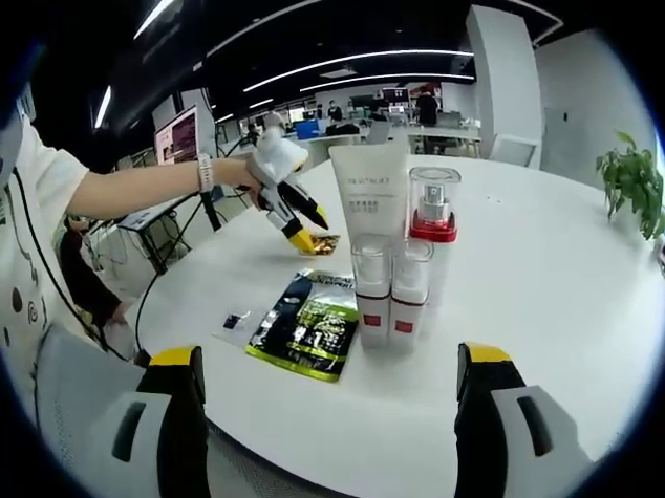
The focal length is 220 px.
Tell me which of the spot at pixel x=200, y=177 and the spot at pixel x=392, y=95 is more distant from the lens.
Answer:
spot at pixel x=392, y=95
The spot at pixel x=310, y=208 from the spot at pixel x=392, y=95, distance? [centimetres] Digits only.
Answer:
500.6
Let me know the depth of the spot at pixel x=310, y=208. [centimetres] Digits only.
Answer:
38.2
